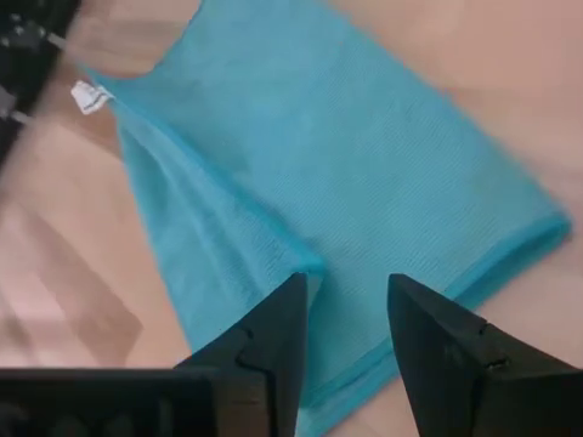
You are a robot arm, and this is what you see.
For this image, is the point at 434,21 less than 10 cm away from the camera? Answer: No
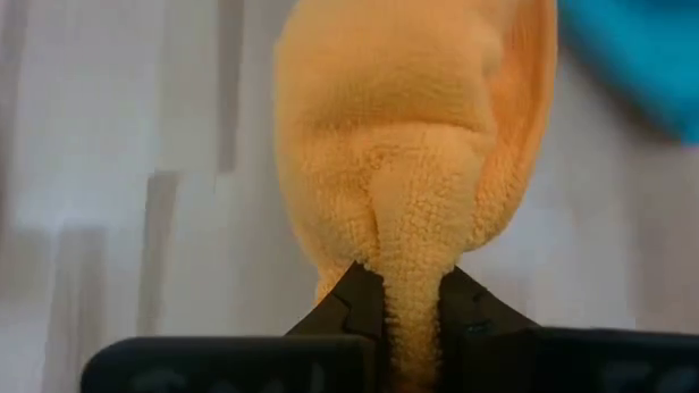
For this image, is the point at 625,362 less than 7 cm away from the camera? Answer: Yes
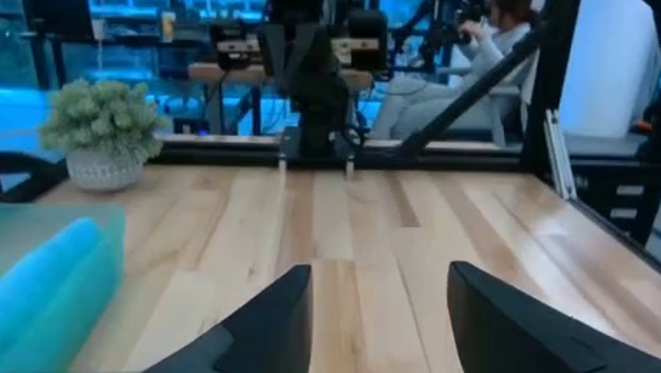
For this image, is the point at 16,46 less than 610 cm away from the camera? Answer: Yes
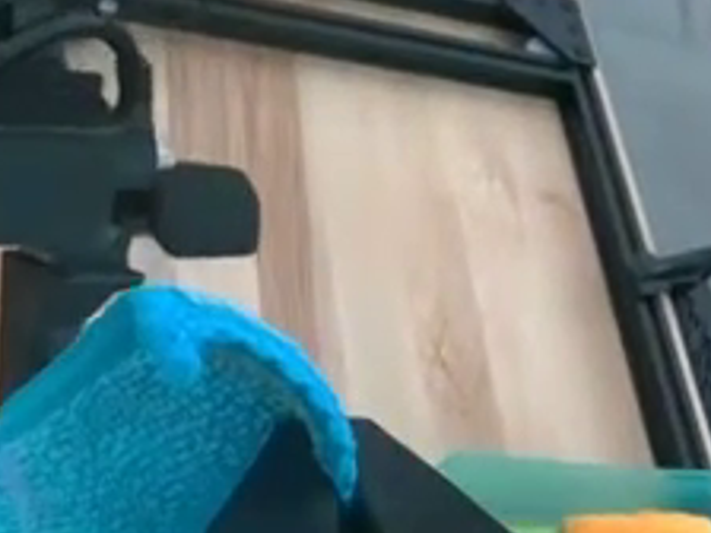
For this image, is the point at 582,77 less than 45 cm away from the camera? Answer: No
